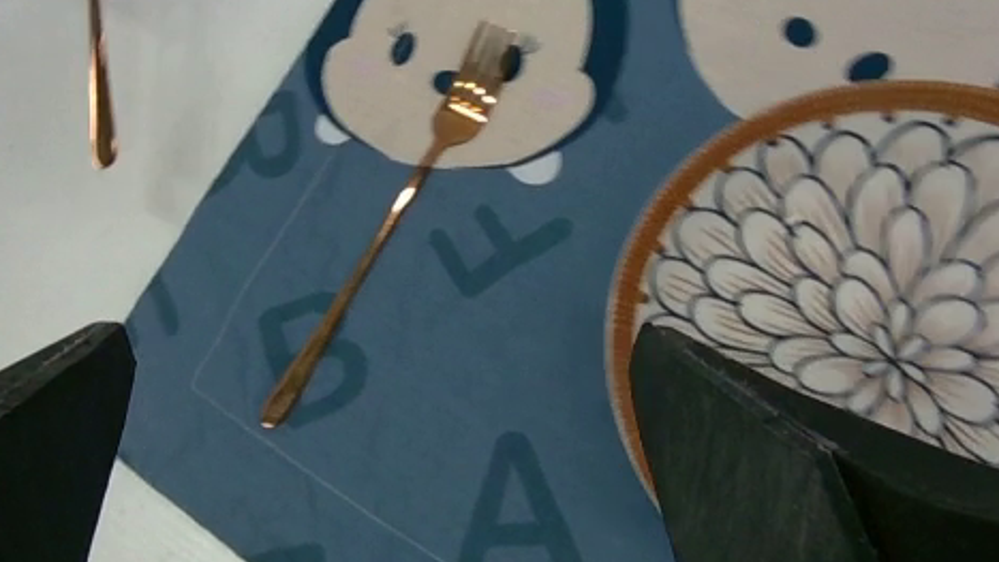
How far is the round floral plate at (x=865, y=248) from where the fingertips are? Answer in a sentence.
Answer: From the fingertips, the distance to the round floral plate at (x=865, y=248) comes to 25.7 centimeters.
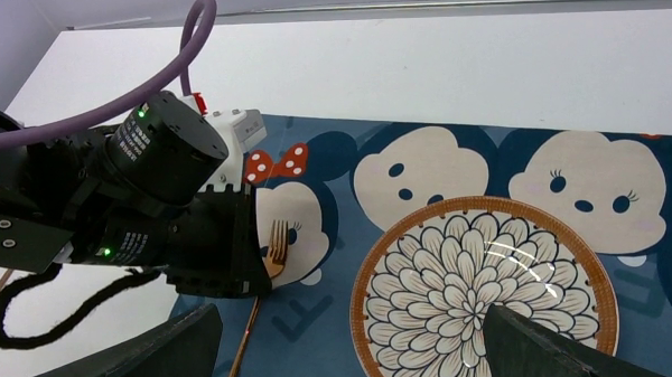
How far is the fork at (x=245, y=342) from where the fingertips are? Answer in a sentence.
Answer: From the fingertips, the distance to the fork at (x=245, y=342) comes to 29.7 centimeters.
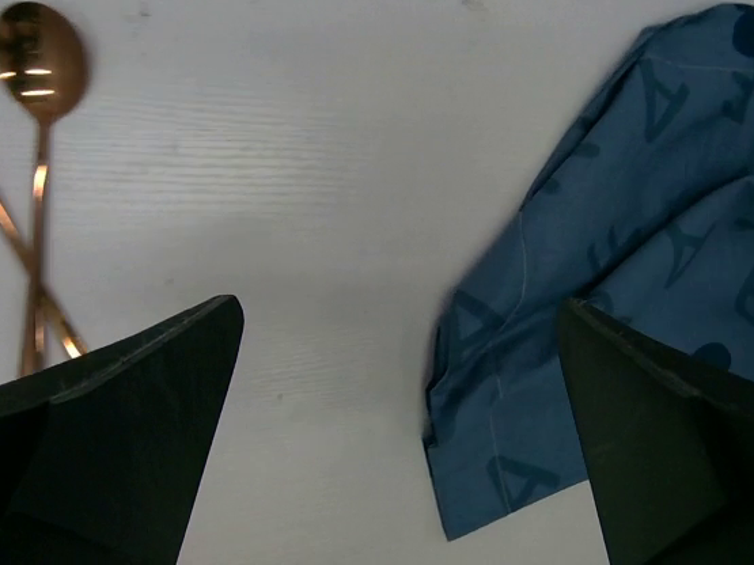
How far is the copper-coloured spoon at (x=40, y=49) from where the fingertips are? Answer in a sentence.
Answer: From the fingertips, the distance to the copper-coloured spoon at (x=40, y=49) comes to 22.7 centimeters.
